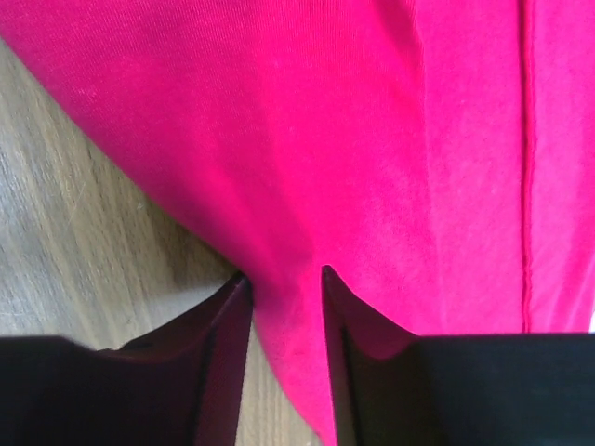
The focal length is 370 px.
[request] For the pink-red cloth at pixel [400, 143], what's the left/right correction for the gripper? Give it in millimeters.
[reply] Right by 49mm
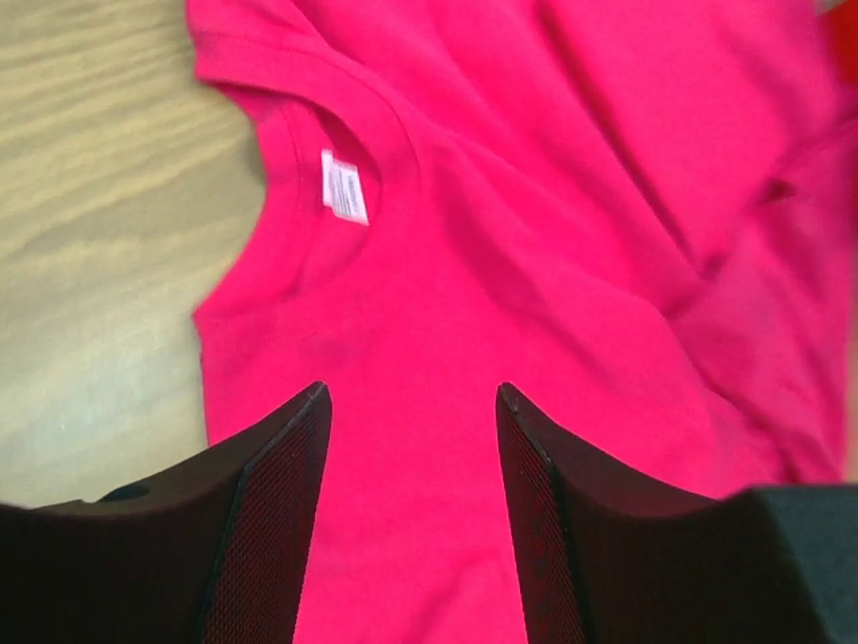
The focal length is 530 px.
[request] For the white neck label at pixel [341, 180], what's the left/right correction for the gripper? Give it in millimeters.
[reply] Left by 40mm
